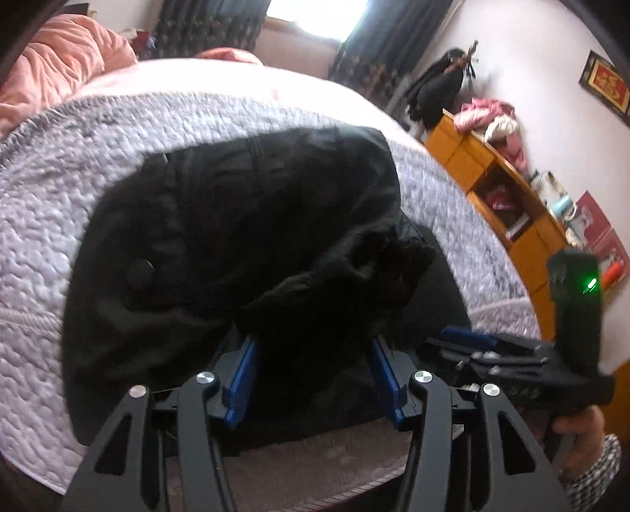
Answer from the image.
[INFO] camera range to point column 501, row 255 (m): 0.501
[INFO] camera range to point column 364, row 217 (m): 0.135
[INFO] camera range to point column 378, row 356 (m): 0.095
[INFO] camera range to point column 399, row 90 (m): 2.523
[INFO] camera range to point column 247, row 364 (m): 0.091
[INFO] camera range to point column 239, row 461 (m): 0.127
